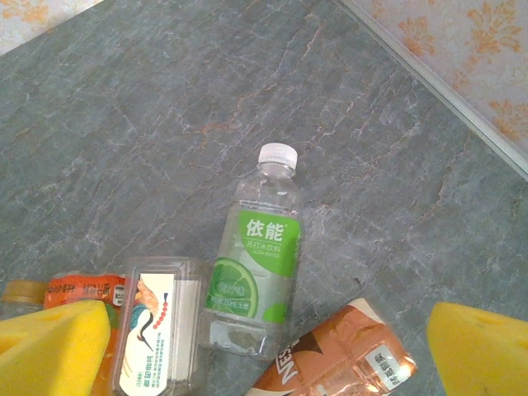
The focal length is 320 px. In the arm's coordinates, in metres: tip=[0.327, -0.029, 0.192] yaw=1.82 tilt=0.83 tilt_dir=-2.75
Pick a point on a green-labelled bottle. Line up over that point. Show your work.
Green-labelled bottle: pixel (256, 256)
Where the gripper would land: (303, 318)
Offset right in the image ≈ -0.028 m
Offset up in the image ≈ 0.041 m
Image right, in the arm's axes = (cos(yaw), sin(yaw)) = (cos(1.82), sin(1.82)) = (-0.247, 0.969)
Image up, in the arm's axes = (-sin(yaw), cos(yaw)) = (-0.969, -0.247)
Move = offset right × image right + offset up × image up = -0.028 × (-0.247, 0.969) + 0.041 × (-0.969, -0.247) = (-0.033, -0.037) m
New position = tip + move = (0.327, -0.029) + (-0.033, -0.037) = (0.294, -0.066) m
Distance to move = √((-0.033)² + (-0.037)²) = 0.050 m
Already lined up (within 0.02 m)? 0.050 ≥ 0.02, so no
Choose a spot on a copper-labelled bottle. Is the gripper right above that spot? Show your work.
Copper-labelled bottle: pixel (342, 363)
Where the gripper would land: (303, 318)
Offset right in the image ≈ 0.026 m
Offset up in the image ≈ -0.025 m
Image right, in the arm's axes = (cos(yaw), sin(yaw)) = (cos(1.82), sin(1.82)) = (-0.247, 0.969)
Image up, in the arm's axes = (-sin(yaw), cos(yaw)) = (-0.969, -0.247)
Move = offset right × image right + offset up × image up = 0.026 × (-0.247, 0.969) + (-0.025) × (-0.969, -0.247) = (0.018, 0.031) m
New position = tip + move = (0.327, -0.029) + (0.018, 0.031) = (0.345, 0.002) m
Distance to move = √(0.018² + 0.031²) = 0.036 m
Lined up (within 0.02 m)? 0.036 ≥ 0.02, so no
